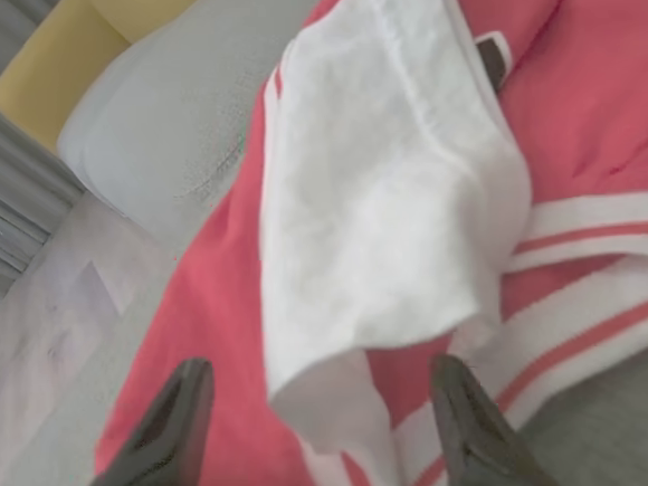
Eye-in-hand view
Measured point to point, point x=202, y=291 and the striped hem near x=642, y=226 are 10 centimeters apart.
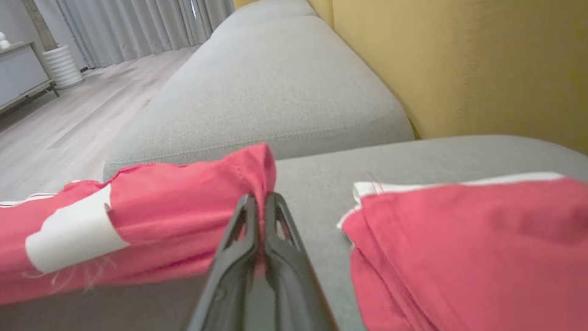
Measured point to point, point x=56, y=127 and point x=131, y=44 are 193 centimeters apart.
